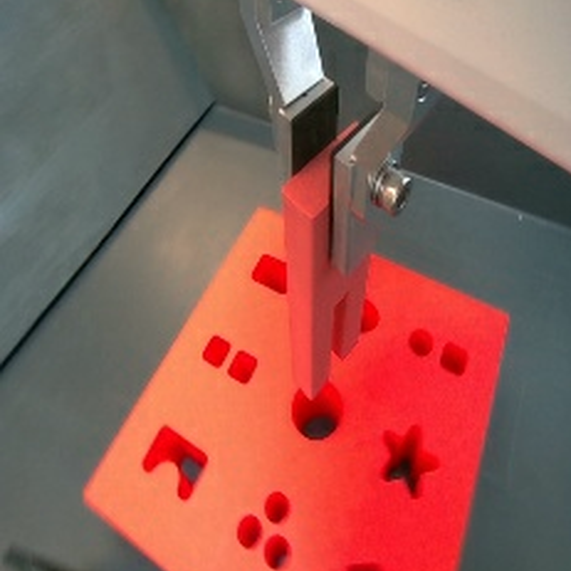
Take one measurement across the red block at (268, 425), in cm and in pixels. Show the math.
Actual size ~ 22.9 cm
Endpoints: (154, 376), (467, 510)
Size in pixels = sqrt((467 - 154)**2 + (510 - 376)**2) = 340 px
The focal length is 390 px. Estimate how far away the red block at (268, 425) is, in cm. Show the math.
Distance from the camera = focal length * actual size / size in pixels = 390 * 22.9 / 340 = 26.3 cm
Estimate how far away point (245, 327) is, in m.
0.306
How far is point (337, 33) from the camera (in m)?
0.404
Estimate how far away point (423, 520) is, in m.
0.235
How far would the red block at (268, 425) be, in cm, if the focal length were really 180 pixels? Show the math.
Distance from the camera = focal length * actual size / size in pixels = 180 * 22.9 / 340 = 12.1 cm
